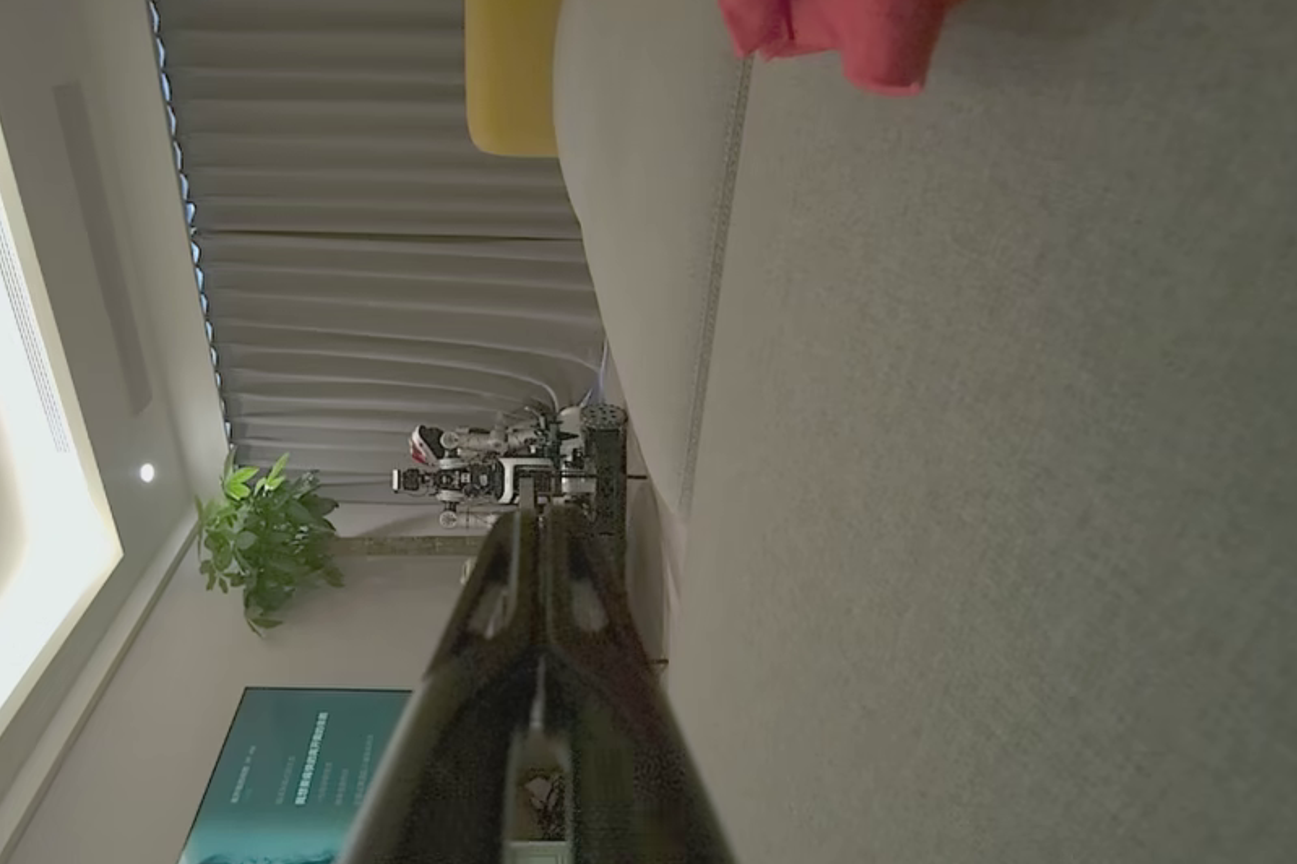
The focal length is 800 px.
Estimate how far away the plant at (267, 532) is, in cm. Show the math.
True size ≈ 73.9 cm
Edges: (205, 572), (326, 495)
Apparent size = √((326 - 205)² + (572 - 495)²) = 143 px
Depth = focal length · true size / apparent size = 800 · 73.9 / 143 = 413.4 cm
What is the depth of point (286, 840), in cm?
282.5
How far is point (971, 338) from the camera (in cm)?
20.2
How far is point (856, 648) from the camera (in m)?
0.267
